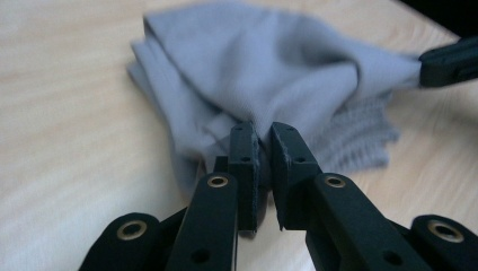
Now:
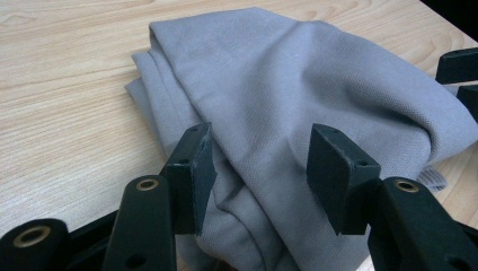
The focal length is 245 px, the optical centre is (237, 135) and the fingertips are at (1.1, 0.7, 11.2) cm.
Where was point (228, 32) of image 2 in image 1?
[208, 20]
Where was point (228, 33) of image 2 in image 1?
[208, 20]
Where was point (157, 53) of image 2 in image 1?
[151, 39]
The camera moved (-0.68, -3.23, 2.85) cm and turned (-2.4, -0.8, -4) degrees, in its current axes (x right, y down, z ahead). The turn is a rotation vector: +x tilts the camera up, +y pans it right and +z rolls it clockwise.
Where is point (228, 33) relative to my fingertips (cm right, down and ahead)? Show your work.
Same point in image 1: (208, 20)
Lens distortion: small
Without the rotation = (208, 20) rotated by (2.4, 0.8, 4) degrees = (219, 6)
Disparity in y = 6 - 33 = -27 px
Pixels from centre = 6 - 135 = -129 px
Depth = (focal length * move down - pixels from centre * move ahead) / disparity = (245 * (-3.23) - (-129) * 2.85) / (-27) = (-791.35 - (-367.65)) / (-27) = -423.7 / (-27) = 15.7 cm
Right of the camera = (x - centre x) * depth / focal length = (228 - 237) * 15.7 / 245 = -0.6 cm
Down from the camera = (y - centre y) * depth / focal length = (33 - 135) * 15.7 / 245 = -6.5 cm
From the fingertips = (right, down, depth) - fingertips = (-0.6, -6.5, 15.7) - (1.1, 0.7, 11.2) = (-1.7, -7.2, 4.5) cm
If I closed now, would that point be between the fingertips? no
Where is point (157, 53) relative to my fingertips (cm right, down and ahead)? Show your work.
Same point in image 1: (151, 39)
Lens distortion: small
Without the rotation = (151, 39) rotated by (2.4, 0.8, 4) degrees = (161, 22)
Disparity in y = 22 - 53 = -31 px
Pixels from centre = 22 - 135 = -113 px
Depth = (focal length * move down - pixels from centre * move ahead) / disparity = (245 * (-3.23) - (-113) * 2.85) / (-31) = (-791.35 - (-322.05)) / (-31) = -469.3 / (-31) = 15.1 cm
Right of the camera = (x - centre x) * depth / focal length = (157 - 237) * 15.1 / 245 = -4.9 cm
Down from the camera = (y - centre y) * depth / focal length = (53 - 135) * 15.1 / 245 = -5.1 cm
From the fingertips = (right, down, depth) - fingertips = (-4.9, -5.1, 15.1) - (1.1, 0.7, 11.2) = (-6.0, -5.8, 3.9) cm
If I closed now, would that point be between the fingertips? no
